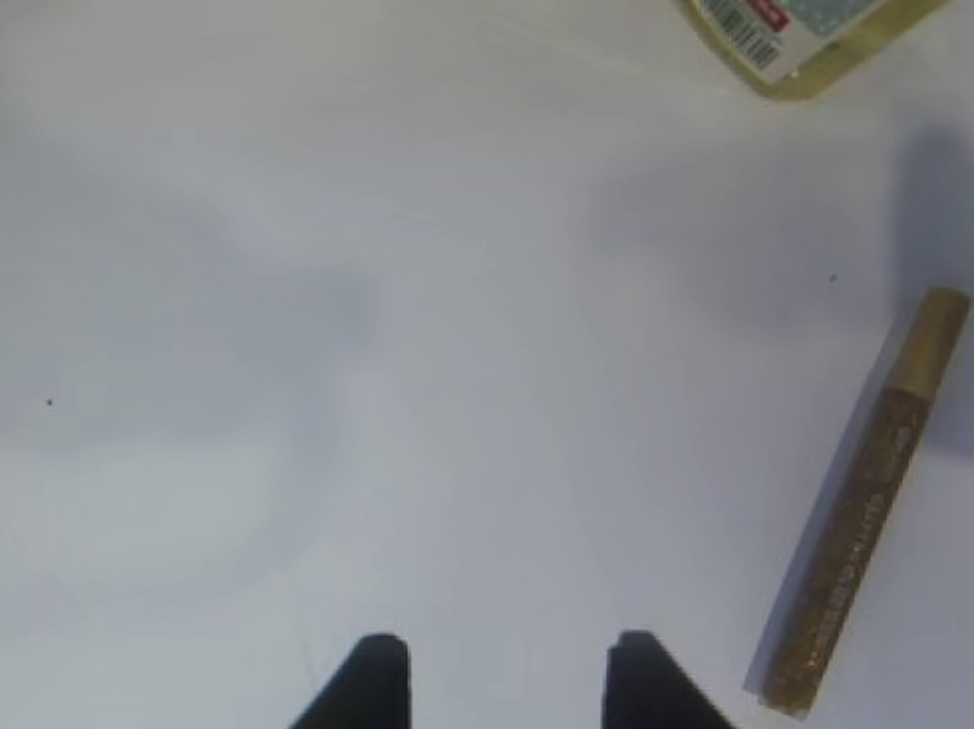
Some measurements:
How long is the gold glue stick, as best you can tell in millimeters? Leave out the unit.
129
